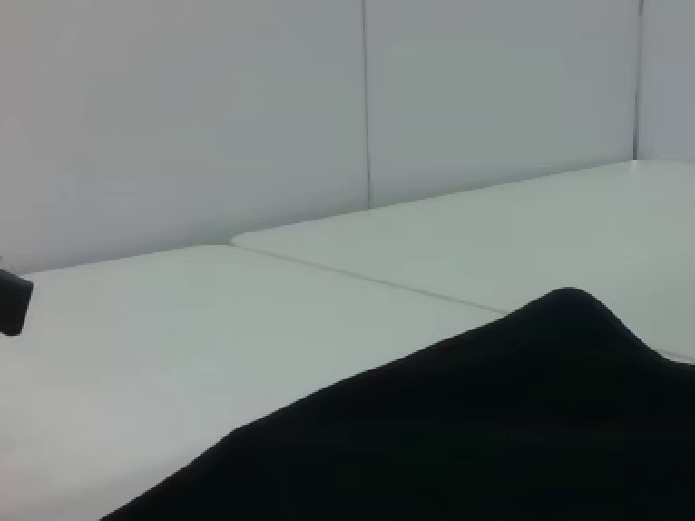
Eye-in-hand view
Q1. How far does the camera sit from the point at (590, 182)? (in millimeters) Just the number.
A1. 1144

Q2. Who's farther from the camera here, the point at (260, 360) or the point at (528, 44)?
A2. point at (528, 44)

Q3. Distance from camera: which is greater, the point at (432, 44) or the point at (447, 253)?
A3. point at (432, 44)

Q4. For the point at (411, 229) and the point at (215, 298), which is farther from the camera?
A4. point at (411, 229)

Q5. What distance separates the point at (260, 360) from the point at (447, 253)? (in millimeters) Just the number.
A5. 280

